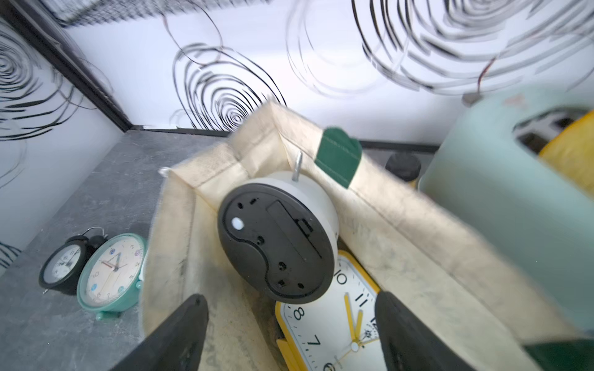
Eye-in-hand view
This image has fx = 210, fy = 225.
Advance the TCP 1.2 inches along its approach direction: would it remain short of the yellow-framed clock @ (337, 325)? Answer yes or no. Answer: Yes.
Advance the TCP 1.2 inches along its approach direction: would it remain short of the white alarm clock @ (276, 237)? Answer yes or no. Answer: Yes.
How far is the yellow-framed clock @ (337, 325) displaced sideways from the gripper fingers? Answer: 1.7 inches to the right.
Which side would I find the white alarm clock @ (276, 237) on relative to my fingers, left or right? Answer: Left.
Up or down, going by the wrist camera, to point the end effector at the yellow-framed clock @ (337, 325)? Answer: Down.
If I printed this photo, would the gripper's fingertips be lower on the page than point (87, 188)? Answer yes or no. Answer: Yes.
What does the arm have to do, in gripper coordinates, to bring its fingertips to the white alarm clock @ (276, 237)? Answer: 0.5 inches to the left; 1.2 inches down; 3.1 inches forward.
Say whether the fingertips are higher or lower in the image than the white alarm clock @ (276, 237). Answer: Lower.
